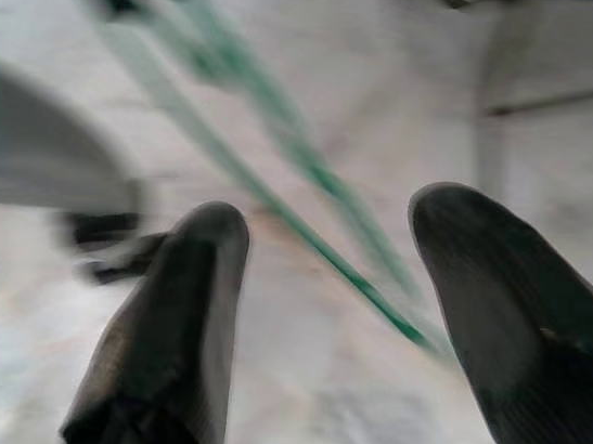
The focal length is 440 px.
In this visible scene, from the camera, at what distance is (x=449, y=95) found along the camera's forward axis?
2.776 feet

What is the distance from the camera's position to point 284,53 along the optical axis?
0.874m

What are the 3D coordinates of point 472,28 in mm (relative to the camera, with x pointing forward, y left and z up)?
(853, -337, 372)

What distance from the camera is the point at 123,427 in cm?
6.6

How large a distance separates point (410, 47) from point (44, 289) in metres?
0.848

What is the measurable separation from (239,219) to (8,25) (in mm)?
1111

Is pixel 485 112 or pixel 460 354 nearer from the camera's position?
pixel 460 354

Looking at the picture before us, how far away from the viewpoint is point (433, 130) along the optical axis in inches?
33.46

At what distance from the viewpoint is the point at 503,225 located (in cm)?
7.6

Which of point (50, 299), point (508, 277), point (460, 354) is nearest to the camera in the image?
point (508, 277)

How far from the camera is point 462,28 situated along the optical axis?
2.815ft

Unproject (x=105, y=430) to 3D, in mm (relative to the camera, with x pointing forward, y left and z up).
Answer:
(65, 29, -32)

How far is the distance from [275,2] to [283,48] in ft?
0.323

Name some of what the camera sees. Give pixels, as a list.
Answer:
- green wire (366, 284)

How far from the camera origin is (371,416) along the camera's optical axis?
701mm

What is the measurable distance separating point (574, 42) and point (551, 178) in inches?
10.16

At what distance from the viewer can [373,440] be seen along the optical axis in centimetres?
68.7

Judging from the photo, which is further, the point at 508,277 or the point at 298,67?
the point at 298,67
